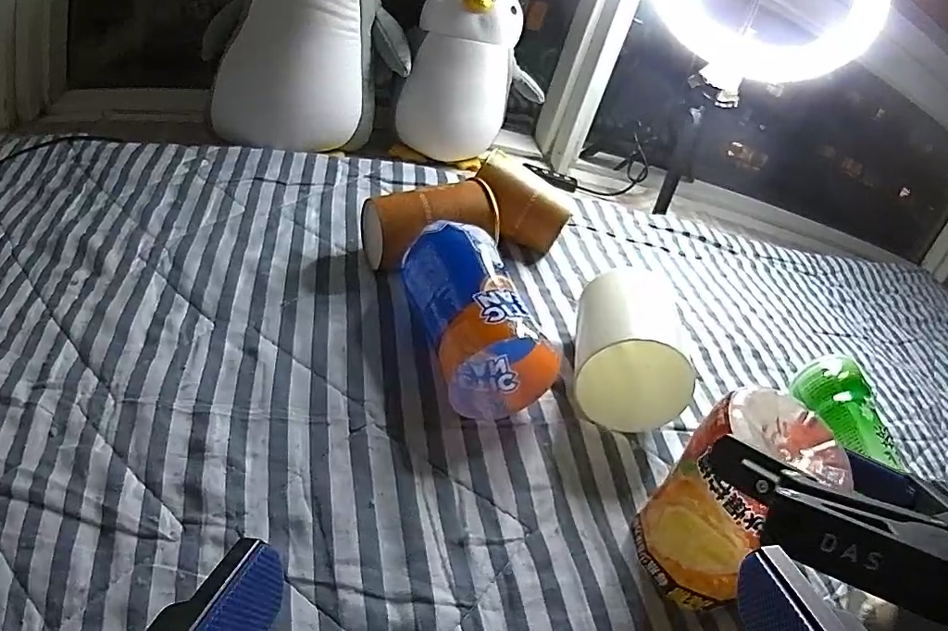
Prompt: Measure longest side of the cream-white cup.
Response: 0.108 m

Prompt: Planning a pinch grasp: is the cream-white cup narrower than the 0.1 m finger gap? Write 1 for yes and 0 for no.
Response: 1

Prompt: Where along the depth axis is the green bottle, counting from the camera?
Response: 0.372 m

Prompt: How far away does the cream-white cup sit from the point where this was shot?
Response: 0.321 m

